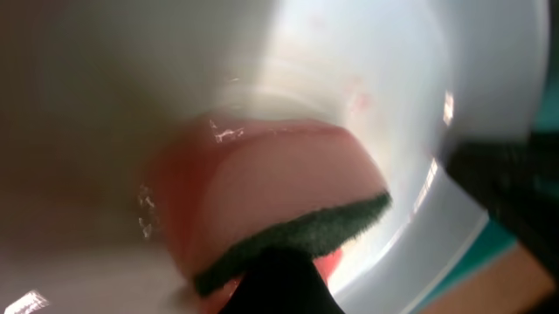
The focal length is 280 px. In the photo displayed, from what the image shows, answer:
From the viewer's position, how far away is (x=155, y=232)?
7.8 centimetres

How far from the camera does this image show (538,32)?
3.76 inches

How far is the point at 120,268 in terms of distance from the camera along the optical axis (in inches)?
3.16

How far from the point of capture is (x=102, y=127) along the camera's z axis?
0.060m

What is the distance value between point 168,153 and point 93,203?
0.021 m

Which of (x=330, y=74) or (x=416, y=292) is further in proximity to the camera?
(x=416, y=292)

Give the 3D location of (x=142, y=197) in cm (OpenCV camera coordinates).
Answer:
(-3.5, 1.0, 7.2)

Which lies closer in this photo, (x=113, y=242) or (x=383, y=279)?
(x=113, y=242)

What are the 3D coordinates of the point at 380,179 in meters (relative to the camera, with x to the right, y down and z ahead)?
(0.034, 0.007, 0.096)

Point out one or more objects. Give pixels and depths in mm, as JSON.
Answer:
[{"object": "plate", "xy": [367, 52], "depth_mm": 75}, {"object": "pink sponge", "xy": [261, 192], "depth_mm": 75}]

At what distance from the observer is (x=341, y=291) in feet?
0.473

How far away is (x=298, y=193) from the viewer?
0.078 m

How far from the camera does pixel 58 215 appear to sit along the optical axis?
0.066 meters

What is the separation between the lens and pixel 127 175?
0.068m

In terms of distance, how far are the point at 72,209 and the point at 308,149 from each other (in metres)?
0.061

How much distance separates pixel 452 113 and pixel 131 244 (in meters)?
0.111

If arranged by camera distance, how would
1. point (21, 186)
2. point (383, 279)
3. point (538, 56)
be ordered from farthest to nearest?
point (383, 279), point (538, 56), point (21, 186)
